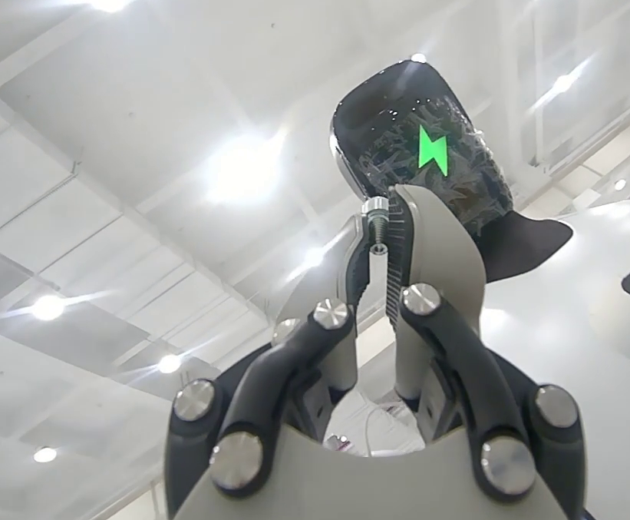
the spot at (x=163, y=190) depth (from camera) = 328.1 cm
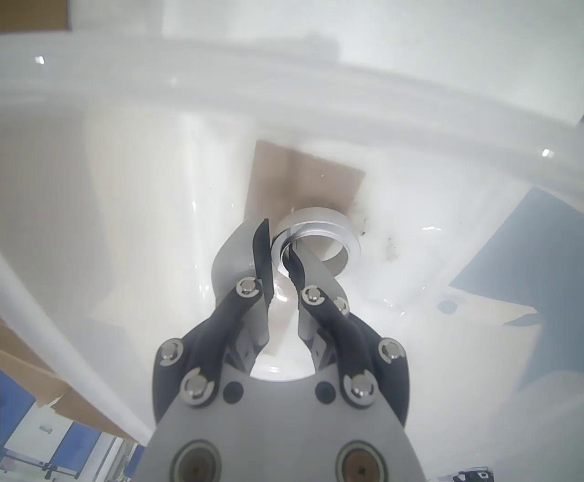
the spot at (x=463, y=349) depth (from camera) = 19.7 cm
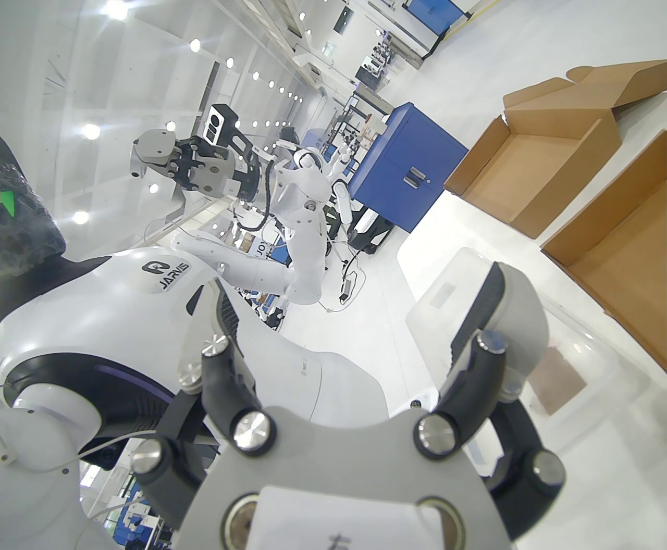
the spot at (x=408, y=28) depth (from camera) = 436.0 cm
